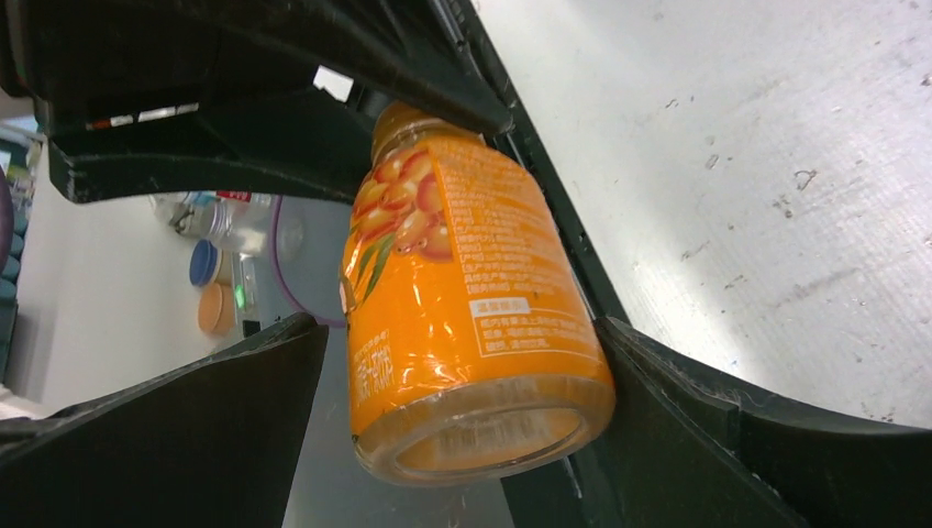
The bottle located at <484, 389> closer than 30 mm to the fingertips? no
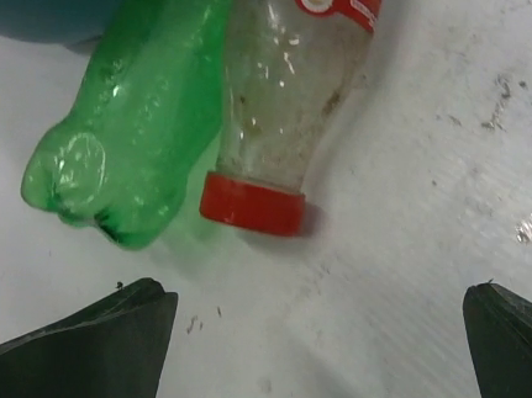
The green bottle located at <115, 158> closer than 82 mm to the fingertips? no
